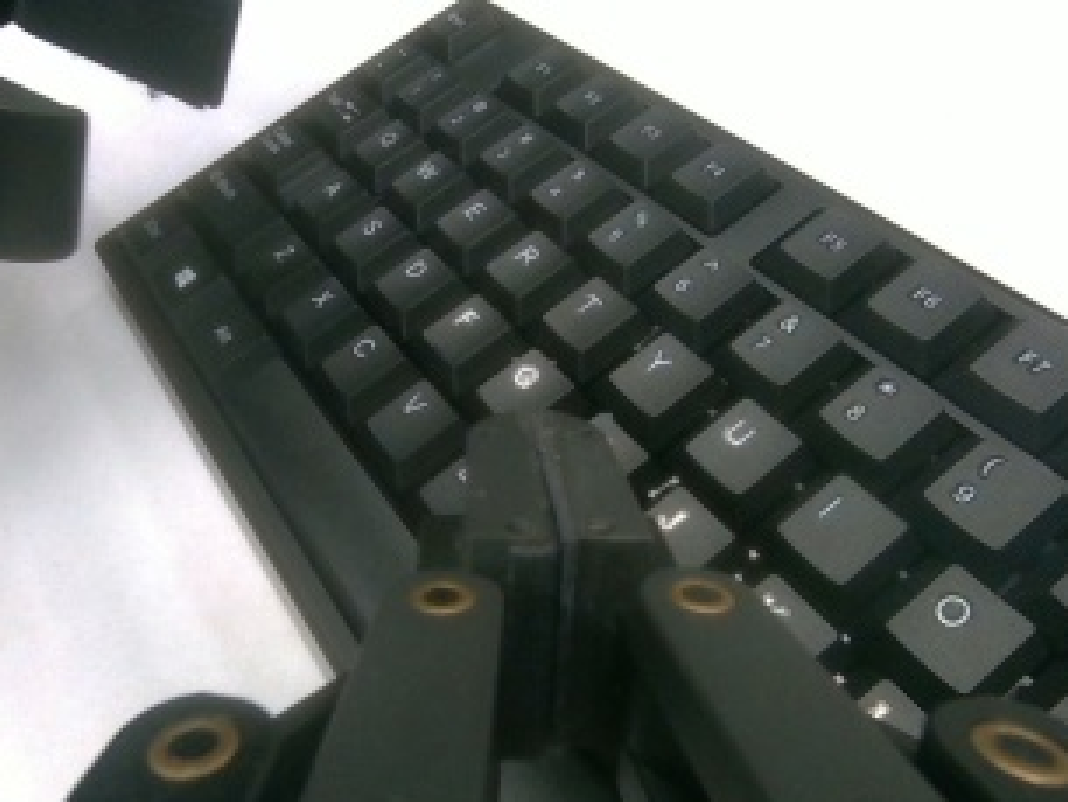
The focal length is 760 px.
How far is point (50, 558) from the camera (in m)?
0.17
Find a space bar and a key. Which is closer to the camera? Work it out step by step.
Space bar: pixel (355, 541), depth ~ 13.2 cm
Key: pixel (964, 639), depth ~ 9.9 cm
Comparison: 9.9 < 13.2
Answer: key
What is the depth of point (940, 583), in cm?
10.3
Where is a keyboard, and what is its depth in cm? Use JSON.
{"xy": [491, 239], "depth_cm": 16.0}
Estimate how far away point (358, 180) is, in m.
0.19
